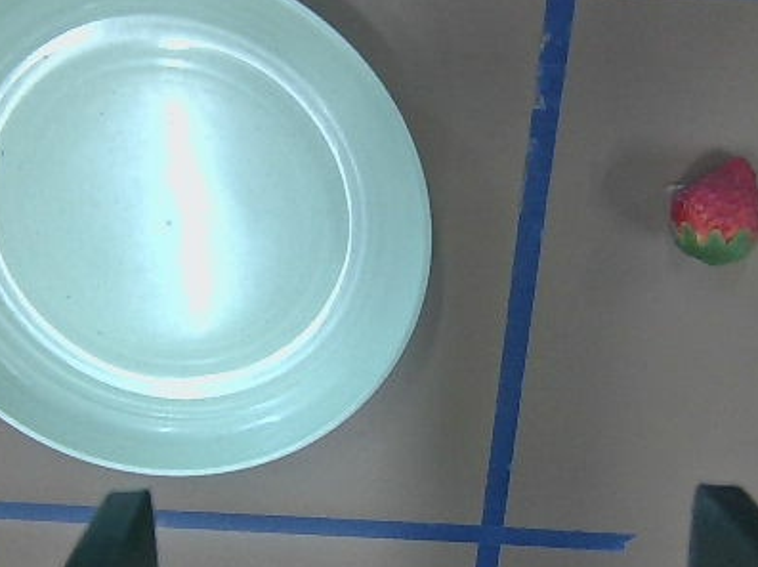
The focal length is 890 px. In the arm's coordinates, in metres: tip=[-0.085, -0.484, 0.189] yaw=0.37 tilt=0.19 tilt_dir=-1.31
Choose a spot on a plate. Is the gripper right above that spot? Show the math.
Plate: pixel (153, 205)
Going straight down, the gripper lands at: (408, 219)
Offset right in the image ≈ -0.094 m
Offset up in the image ≈ 0.001 m
Image right, in the arm's axes = (cos(yaw), sin(yaw)) = (cos(0.37), sin(0.37)) = (0.932, 0.362)
Image up, in the arm's axes = (-sin(yaw), cos(yaw)) = (-0.362, 0.932)
Move = offset right × image right + offset up × image up = -0.094 × (0.932, 0.362) + 0.001 × (-0.362, 0.932) = (-0.088, -0.033) m
Goal = tip + move = (-0.085, -0.484) + (-0.088, -0.033) = (-0.173, -0.517) m
Length of the move = √((-0.088)² + (-0.033)²) = 0.094 m
Lined up (within 0.02 m)? 0.094 ≥ 0.02, so no
